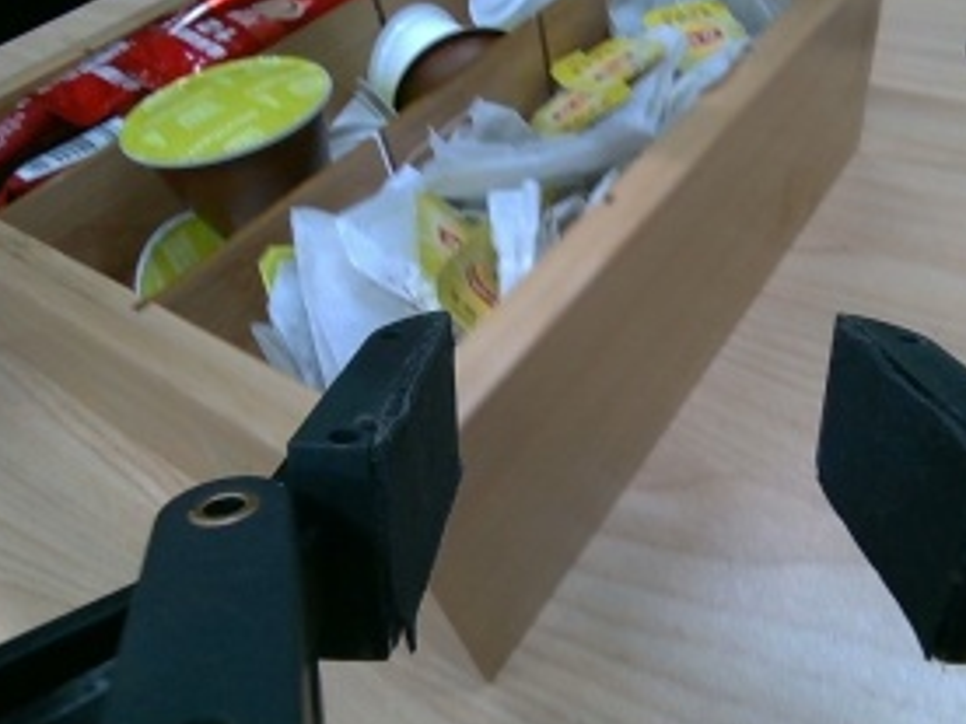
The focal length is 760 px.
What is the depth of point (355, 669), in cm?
17.4
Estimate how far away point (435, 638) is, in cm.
16.3
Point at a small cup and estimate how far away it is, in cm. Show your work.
Pixel: (229, 131)
Opposite edges: (169, 182), (319, 67)
Size in the image = √((319 - 169)² + (182 - 67)²) = 189 px
Real size ≈ 4.8 cm
Distance = focal length × real size / size in the image = 760 × 4.8 / 189 = 19.3 cm
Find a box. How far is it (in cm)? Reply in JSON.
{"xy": [582, 362], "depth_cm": 15.3}
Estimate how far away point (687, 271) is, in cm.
18.4
